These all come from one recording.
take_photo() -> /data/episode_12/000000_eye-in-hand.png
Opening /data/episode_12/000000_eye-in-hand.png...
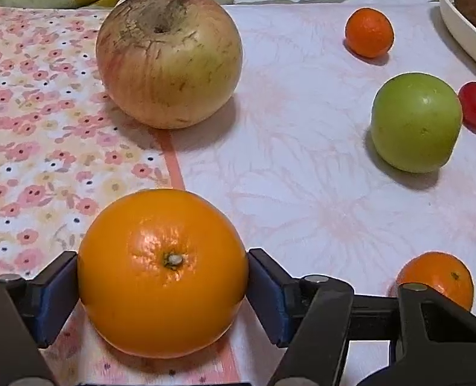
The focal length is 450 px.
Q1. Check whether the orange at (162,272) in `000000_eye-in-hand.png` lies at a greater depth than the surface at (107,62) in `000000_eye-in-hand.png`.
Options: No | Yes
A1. No

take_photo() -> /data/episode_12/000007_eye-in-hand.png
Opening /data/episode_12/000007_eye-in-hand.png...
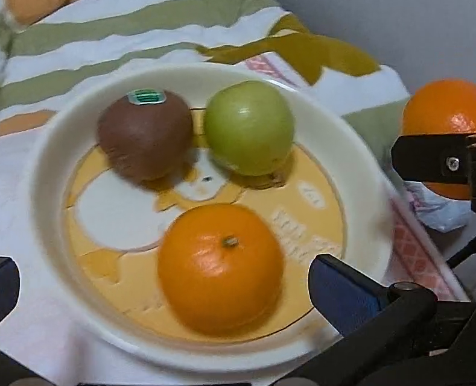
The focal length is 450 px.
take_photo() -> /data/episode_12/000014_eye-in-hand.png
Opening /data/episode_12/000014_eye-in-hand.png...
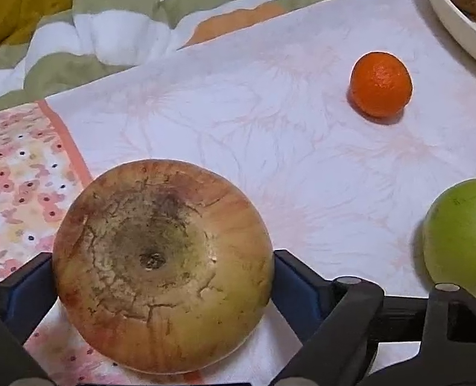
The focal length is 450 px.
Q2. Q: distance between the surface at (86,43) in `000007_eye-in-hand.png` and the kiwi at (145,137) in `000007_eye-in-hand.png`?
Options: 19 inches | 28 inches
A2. 19 inches

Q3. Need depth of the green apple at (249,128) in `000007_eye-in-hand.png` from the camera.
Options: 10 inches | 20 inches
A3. 10 inches

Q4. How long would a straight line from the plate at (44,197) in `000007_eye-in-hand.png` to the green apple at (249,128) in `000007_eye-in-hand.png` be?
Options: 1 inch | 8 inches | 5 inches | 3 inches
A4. 5 inches

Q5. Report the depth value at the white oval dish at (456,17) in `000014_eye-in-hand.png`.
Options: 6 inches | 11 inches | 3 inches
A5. 11 inches

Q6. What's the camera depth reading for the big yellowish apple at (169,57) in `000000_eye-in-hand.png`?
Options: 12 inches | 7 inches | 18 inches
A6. 7 inches

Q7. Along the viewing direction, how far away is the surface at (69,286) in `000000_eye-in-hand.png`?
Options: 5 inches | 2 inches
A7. 5 inches

